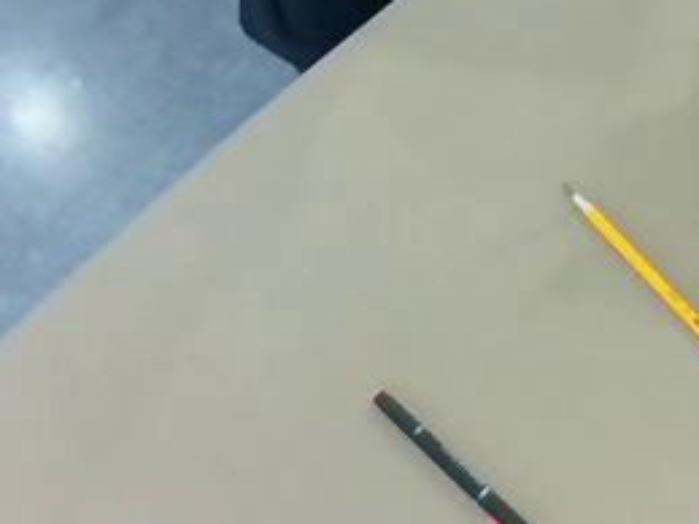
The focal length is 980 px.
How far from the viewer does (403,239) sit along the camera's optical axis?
24.09 inches

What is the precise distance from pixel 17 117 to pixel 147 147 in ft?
1.034

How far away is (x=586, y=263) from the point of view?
58.5cm

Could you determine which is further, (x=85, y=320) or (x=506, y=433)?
(x=85, y=320)

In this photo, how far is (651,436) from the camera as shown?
0.536 metres

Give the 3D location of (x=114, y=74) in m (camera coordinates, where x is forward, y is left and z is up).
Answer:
(1.891, 0.470, 0.370)

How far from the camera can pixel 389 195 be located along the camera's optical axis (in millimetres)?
626

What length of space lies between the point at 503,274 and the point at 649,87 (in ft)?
0.545

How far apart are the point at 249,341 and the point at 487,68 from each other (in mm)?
242

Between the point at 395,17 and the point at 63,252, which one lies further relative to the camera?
the point at 63,252

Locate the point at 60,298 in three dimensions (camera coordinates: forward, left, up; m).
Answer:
(0.639, 0.194, -0.024)

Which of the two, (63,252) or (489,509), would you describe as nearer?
(489,509)

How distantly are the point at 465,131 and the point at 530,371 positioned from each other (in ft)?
0.552

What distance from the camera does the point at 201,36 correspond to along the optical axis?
188.9cm

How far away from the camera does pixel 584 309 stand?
0.573m

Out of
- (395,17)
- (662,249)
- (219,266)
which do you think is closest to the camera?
(662,249)

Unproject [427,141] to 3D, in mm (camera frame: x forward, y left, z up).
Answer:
(637, -51, 79)

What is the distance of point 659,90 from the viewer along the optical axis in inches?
24.51

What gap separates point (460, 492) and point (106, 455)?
0.718 feet

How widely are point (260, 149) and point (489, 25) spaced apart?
18.1 centimetres

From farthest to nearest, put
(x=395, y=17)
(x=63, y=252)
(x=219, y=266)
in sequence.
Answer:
(x=63, y=252)
(x=395, y=17)
(x=219, y=266)

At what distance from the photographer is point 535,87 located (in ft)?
2.096

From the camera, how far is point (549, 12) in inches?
26.04
